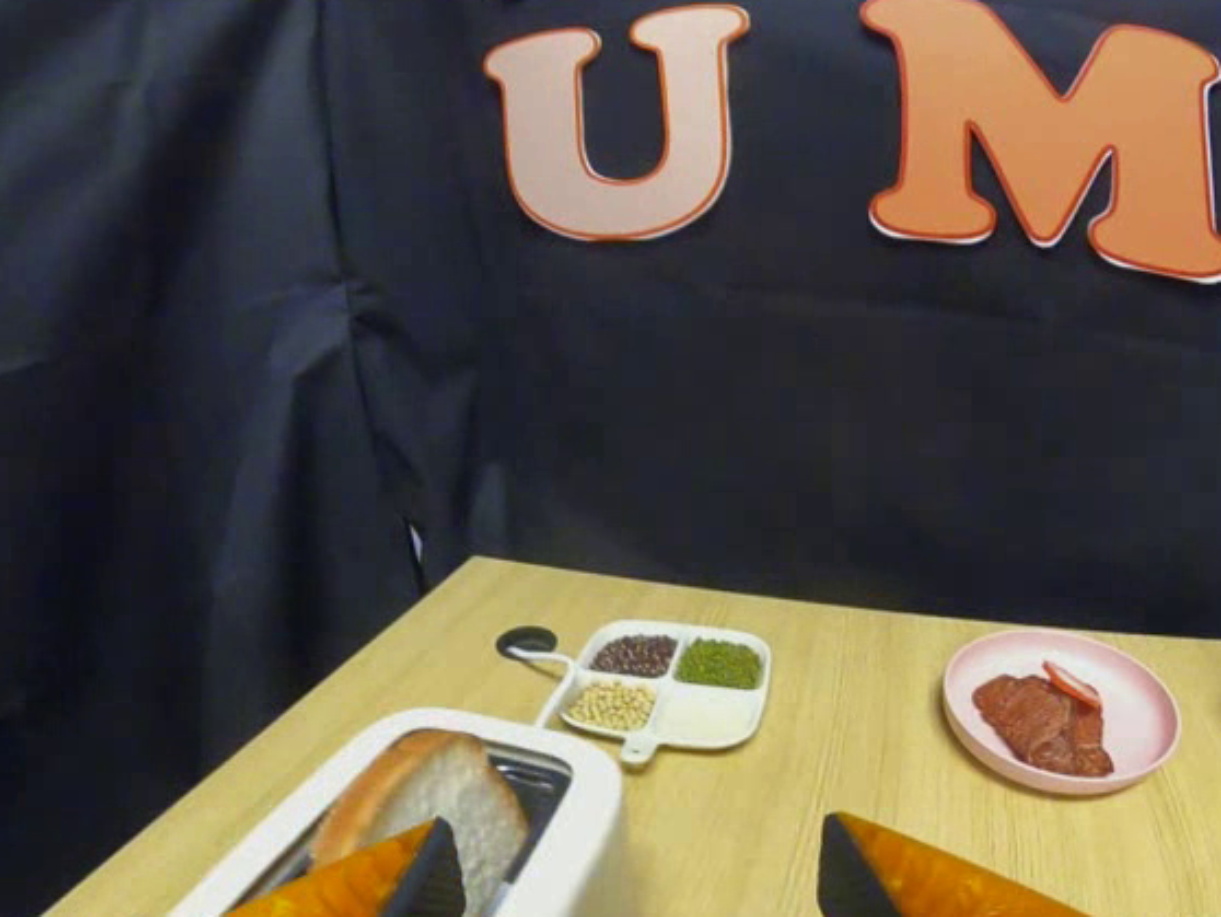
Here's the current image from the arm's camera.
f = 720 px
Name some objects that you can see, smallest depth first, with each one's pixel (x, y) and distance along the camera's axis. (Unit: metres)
brown meat slice: [1042, 725], 0.449 m
pink plate: [1141, 714], 0.466 m
white divided tray: [683, 716], 0.509 m
orange letter sign: [552, 178], 0.722 m

